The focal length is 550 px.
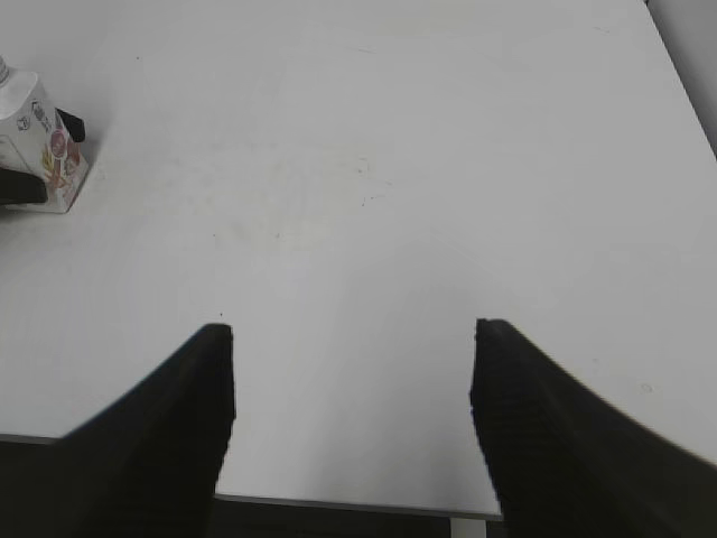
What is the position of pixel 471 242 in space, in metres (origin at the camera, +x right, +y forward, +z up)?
(0.087, 0.435, 0.005)

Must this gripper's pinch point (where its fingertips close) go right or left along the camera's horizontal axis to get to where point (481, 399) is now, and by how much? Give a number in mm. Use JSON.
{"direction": "right", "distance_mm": 26}

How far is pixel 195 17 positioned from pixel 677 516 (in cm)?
66.5

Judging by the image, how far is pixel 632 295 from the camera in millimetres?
408

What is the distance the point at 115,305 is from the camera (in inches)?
15.56

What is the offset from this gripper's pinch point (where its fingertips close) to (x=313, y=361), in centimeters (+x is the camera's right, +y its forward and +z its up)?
(-3.1, 25.1, -5.1)

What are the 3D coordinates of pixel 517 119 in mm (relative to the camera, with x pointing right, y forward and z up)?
(148, 524, 123)

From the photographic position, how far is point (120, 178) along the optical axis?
1.540ft

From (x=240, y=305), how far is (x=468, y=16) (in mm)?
436

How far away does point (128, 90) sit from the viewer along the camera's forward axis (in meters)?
0.54

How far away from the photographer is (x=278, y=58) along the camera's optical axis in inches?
22.67

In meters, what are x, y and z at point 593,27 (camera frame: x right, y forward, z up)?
(0.259, 0.619, 0.247)

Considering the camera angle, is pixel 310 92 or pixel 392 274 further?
pixel 310 92

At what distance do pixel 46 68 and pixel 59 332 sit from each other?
12.39 inches

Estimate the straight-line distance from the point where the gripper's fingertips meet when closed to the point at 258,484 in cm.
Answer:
24.1

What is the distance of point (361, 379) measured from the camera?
1.198 ft

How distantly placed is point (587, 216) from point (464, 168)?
10.9 centimetres

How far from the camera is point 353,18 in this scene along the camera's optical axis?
62.3 cm

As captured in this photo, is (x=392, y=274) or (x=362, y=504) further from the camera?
(x=392, y=274)

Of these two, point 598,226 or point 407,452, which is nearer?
point 407,452

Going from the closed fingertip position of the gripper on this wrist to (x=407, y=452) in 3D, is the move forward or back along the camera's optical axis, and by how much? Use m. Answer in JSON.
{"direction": "forward", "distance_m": 0.217}

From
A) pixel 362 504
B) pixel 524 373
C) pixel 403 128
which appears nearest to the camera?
pixel 524 373

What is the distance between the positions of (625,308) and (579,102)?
9.19 inches

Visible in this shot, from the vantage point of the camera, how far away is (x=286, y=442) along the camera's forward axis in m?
0.34

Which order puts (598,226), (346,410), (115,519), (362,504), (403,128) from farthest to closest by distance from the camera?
(403,128) → (598,226) → (346,410) → (362,504) → (115,519)

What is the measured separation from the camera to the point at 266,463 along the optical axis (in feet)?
1.09

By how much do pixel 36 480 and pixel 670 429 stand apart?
0.38m
